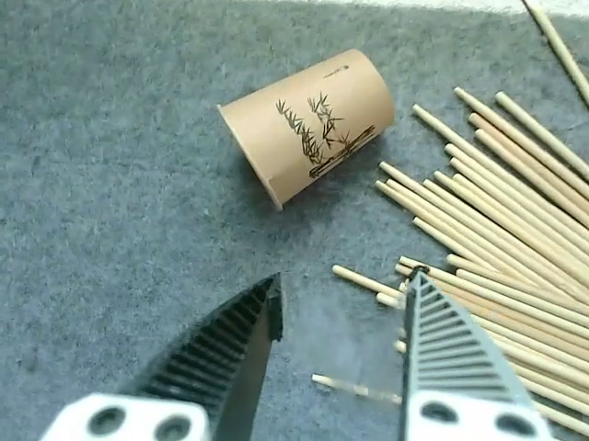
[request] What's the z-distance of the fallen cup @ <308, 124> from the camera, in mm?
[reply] 226 mm
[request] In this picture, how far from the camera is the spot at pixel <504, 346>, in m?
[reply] 0.232 m
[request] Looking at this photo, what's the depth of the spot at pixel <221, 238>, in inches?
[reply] 11.3 in
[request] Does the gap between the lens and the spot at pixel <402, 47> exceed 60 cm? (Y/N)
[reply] N
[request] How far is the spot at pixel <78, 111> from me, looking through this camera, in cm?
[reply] 33.1 cm
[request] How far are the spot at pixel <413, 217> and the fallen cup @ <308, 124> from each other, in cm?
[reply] 9.1 cm
